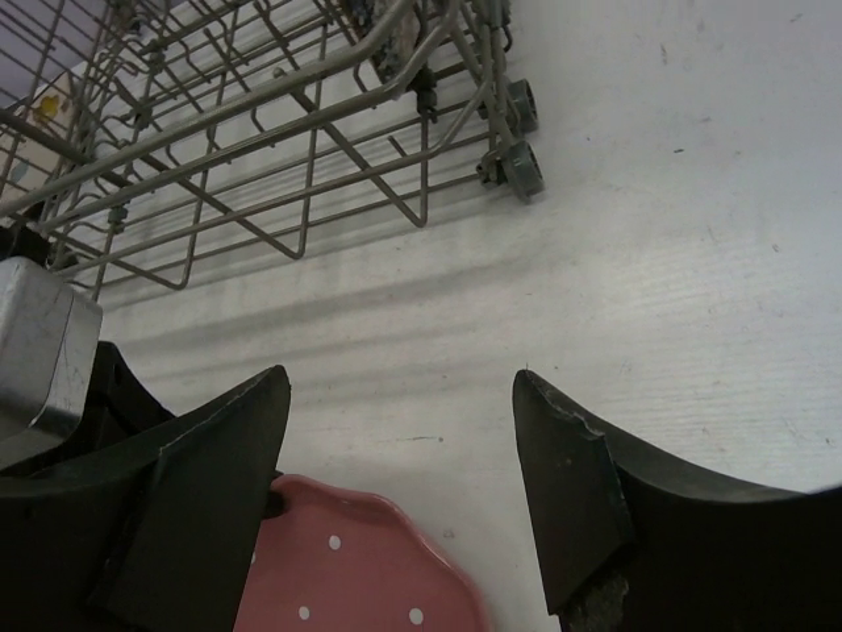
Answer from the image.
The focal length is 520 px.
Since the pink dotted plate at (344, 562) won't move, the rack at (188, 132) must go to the right in the image to meet it.
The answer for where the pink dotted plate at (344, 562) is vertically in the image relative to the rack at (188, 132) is down.
